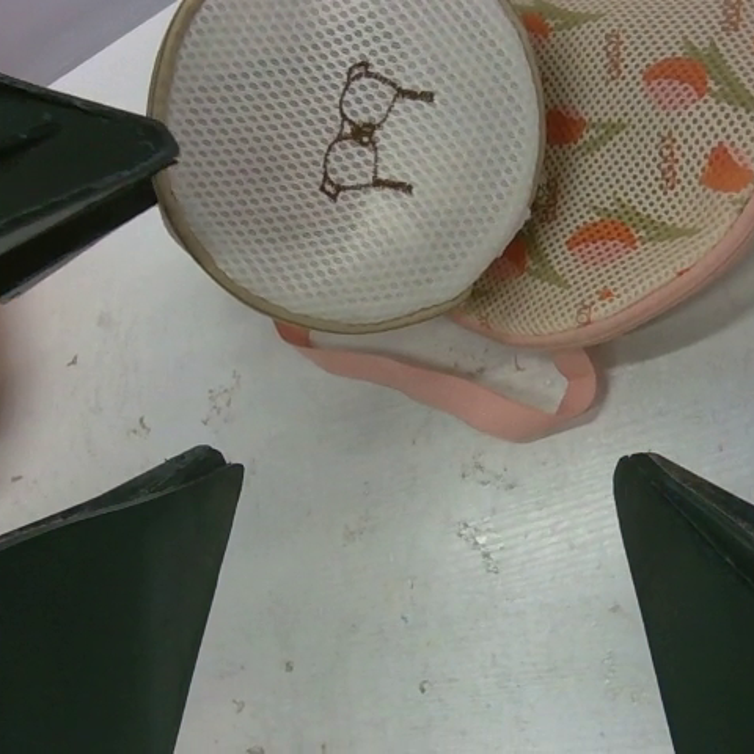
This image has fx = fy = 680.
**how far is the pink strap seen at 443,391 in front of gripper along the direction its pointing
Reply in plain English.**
Approximately 12.7 cm.

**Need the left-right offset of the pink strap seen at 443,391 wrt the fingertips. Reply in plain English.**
Close to 0.7 cm right.

